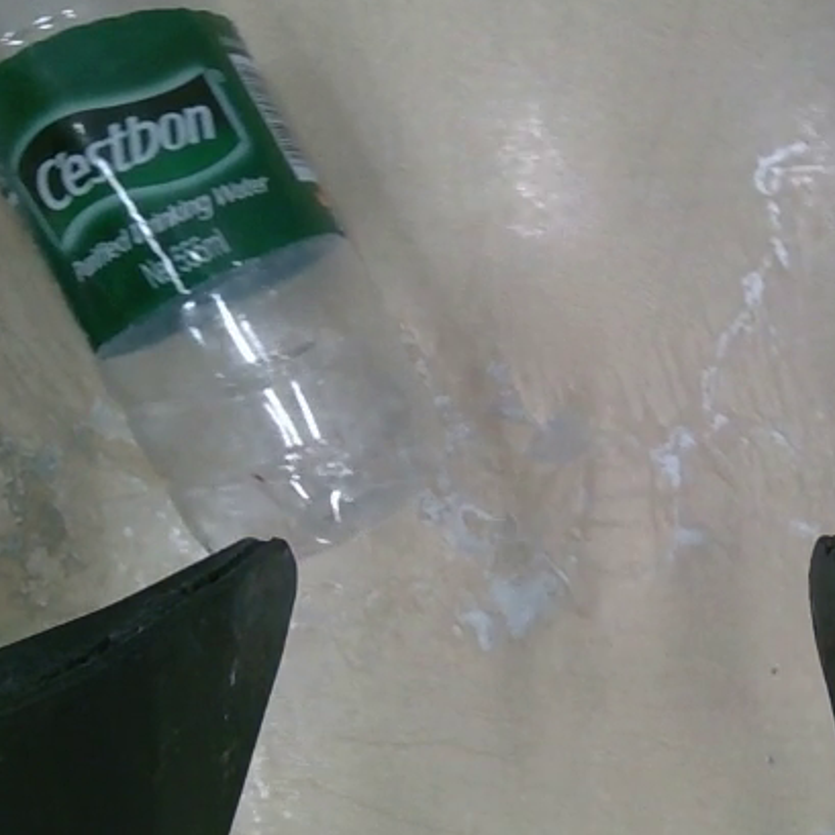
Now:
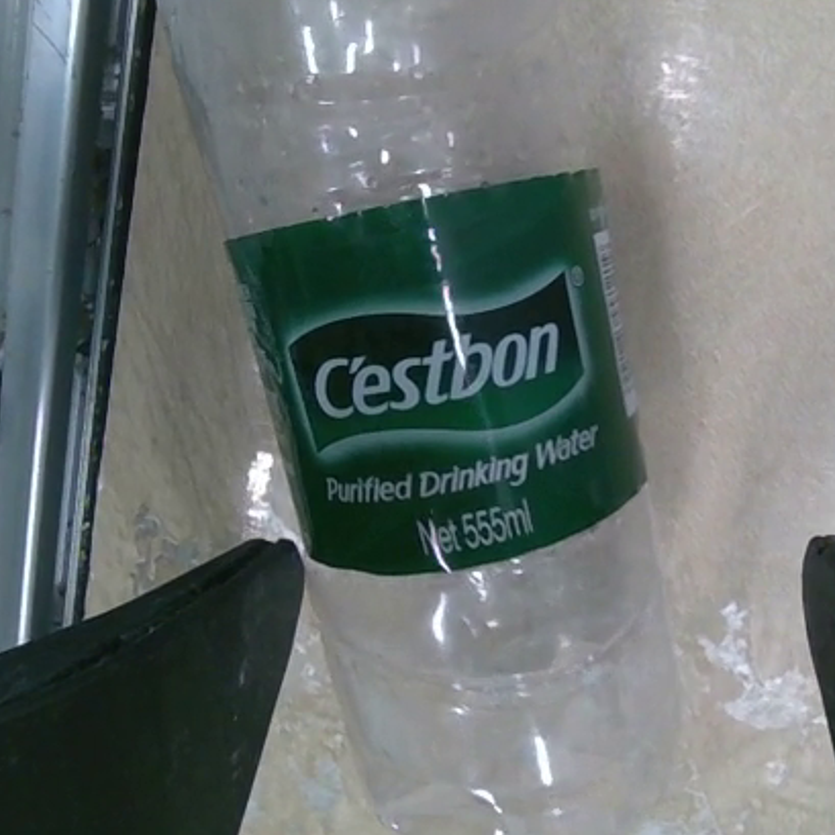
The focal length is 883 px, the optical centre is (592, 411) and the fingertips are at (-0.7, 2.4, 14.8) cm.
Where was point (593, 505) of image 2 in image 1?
[281, 234]
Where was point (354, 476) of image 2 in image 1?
[88, 249]
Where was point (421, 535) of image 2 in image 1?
[146, 274]
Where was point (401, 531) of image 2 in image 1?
[132, 277]
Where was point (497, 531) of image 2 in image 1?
[201, 255]
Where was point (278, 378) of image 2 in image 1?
[17, 201]
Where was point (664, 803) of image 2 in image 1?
[502, 558]
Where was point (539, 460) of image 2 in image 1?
[220, 199]
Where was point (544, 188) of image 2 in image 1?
[168, 16]
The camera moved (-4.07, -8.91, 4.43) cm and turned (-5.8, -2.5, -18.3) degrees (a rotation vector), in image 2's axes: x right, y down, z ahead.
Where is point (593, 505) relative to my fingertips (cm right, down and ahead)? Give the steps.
Match in image 1: (281, 234)
Lens distortion: small
Without the rotation = (281, 234) rotated by (5.8, 2.5, 18.3) degrees = (401, 58)
Parallax in y = 58 − 505 = -447 px
Pixels from centre = 58 − 411 = -353 px
Depth = (focal length × move down − pixels from centre × move ahead) ÷ parallax = (883 × (-8.91) − (-353) × 4.43) ÷ (-447) = (-7867.53 − (-1563.79)) ÷ (-447) = -6303.74 ÷ (-447) = 14.1 cm
Right of the camera = (x − centre x) × depth ÷ focal length = (593 − 592) × 14.1 ÷ 883 = 0.0 cm
Down from the camera = (y − centre y) × depth ÷ focal length = (505 − 411) × 14.1 ÷ 883 = 1.5 cm
Offset = (right, down, depth) − fingertips = (0.0, 1.5, 14.1) − (-0.7, 2.4, 14.8) = (0.7, -0.9, -0.7) cm
If I closed now, would that point be between the fingertips? maybe
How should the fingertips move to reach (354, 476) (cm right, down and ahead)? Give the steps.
Match in image 1: (88, 249)
Lens distortion: small
Without the rotation = (88, 249) rotated by (5.8, 2.5, 18.3) degrees = (212, 13)
Parallax in y = 13 − 476 = -463 px
Pixels from centre = 13 − 411 = -398 px
Depth = (focal length × move down − pixels from centre × move ahead) ÷ parallax = (883 × (-8.91) − (-398) × 4.43) ÷ (-463) = (-7867.53 − (-1763.14)) ÷ (-463) = -6104.39 ÷ (-463) = 13.2 cm
Right of the camera = (x − centre x) × depth ÷ focal length = (354 − 592) × 13.2 ÷ 883 = -3.6 cm
Down from the camera = (y − centre y) × depth ÷ focal length = (476 − 411) × 13.2 ÷ 883 = 1.0 cm
Offset = (right, down, depth) − fingertips = (-3.6, 1.0, 13.2) − (-0.7, 2.4, 14.8) = (-2.9, -1.4, -1.6) cm
If I closed now, would that point be between the fingertips? no
